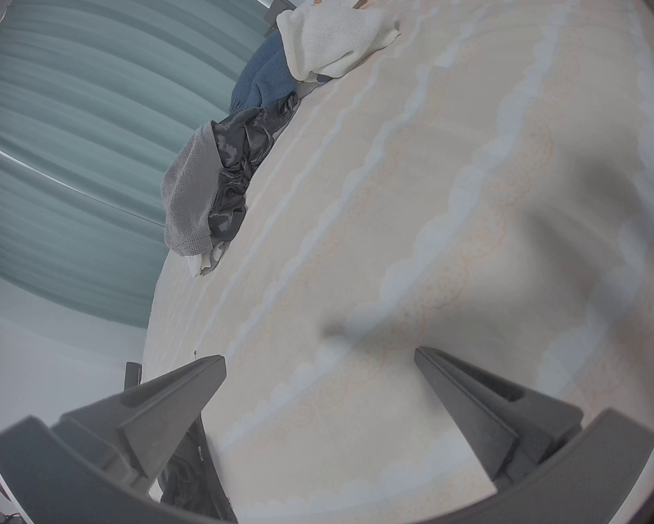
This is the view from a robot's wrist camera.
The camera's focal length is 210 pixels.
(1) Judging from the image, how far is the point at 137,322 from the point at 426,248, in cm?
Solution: 299.5
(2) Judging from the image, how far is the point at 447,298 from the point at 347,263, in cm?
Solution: 6.3
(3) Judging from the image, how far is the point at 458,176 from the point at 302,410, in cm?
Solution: 16.3
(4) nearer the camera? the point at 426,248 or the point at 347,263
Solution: point at 426,248
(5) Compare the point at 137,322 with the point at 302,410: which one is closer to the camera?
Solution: point at 302,410
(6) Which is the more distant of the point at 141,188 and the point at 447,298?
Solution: point at 141,188
